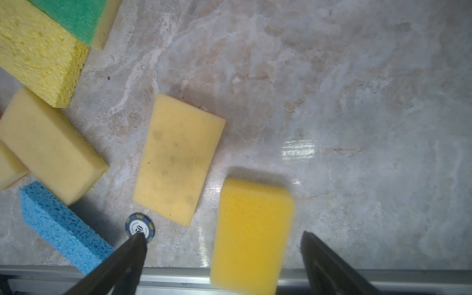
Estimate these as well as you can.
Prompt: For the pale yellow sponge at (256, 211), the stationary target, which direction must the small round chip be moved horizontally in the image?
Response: Right

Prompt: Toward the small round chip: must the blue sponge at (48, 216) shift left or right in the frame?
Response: Right

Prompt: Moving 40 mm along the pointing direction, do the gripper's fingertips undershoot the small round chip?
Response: Yep

